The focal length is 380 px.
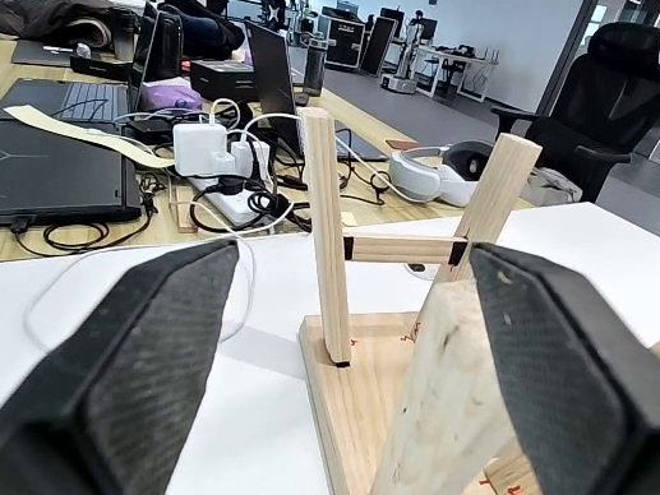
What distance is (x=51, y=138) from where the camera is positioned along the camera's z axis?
69.5 cm

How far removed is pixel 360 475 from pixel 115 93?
108.7 cm

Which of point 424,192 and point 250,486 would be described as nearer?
point 250,486

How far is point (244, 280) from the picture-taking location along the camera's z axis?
478 millimetres

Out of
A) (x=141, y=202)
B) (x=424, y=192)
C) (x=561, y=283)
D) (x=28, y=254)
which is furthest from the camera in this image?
(x=424, y=192)

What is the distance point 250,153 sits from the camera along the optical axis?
62.9cm

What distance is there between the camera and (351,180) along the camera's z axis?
81.2cm

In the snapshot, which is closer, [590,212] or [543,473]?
[543,473]

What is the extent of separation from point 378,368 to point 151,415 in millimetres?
297

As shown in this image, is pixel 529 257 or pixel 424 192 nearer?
pixel 529 257

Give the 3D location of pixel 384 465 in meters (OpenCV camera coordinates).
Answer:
(0.032, 0.125, 0.223)

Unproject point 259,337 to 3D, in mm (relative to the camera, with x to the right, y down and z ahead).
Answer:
(-71, 91, 400)

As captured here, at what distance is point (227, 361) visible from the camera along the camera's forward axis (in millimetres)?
370

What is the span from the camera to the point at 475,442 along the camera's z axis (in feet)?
0.480

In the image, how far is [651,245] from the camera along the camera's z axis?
77.9 centimetres

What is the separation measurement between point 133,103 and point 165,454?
41.17 inches

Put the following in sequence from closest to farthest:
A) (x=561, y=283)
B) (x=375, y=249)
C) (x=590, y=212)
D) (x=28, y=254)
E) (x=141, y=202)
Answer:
(x=561, y=283), (x=375, y=249), (x=28, y=254), (x=141, y=202), (x=590, y=212)

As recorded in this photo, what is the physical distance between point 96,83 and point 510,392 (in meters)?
1.275

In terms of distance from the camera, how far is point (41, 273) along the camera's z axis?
43.6cm

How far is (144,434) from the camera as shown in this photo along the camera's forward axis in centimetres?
6.4

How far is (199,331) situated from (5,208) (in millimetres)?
563

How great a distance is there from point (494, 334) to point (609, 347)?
0.101 ft

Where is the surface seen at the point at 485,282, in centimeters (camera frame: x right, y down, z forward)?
(3.6, 0.8, 8.8)
